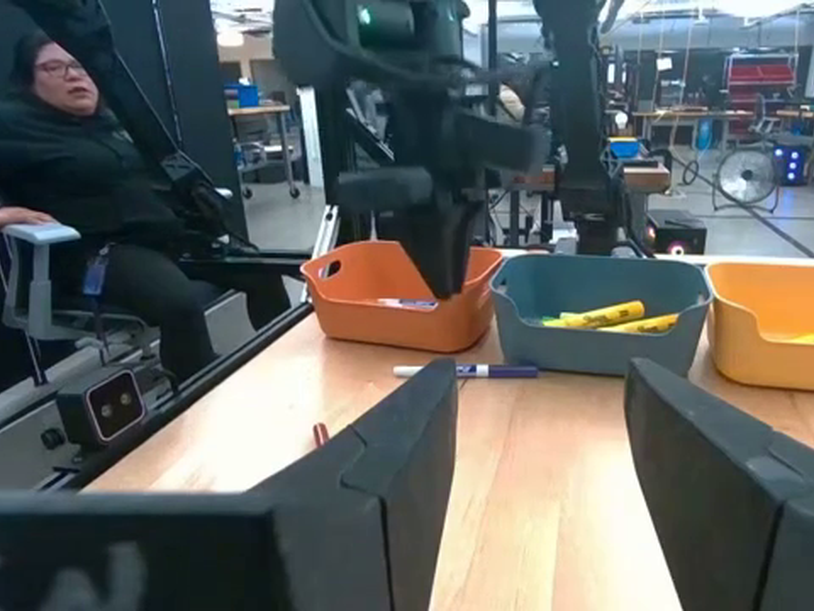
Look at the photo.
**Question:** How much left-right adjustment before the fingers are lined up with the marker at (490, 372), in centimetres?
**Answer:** That's 1.2 centimetres to the left.

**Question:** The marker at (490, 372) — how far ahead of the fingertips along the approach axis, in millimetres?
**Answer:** Approx. 377 millimetres.

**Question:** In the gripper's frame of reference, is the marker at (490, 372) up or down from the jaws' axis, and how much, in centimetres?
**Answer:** It's 18.8 centimetres down in the gripper's frame.

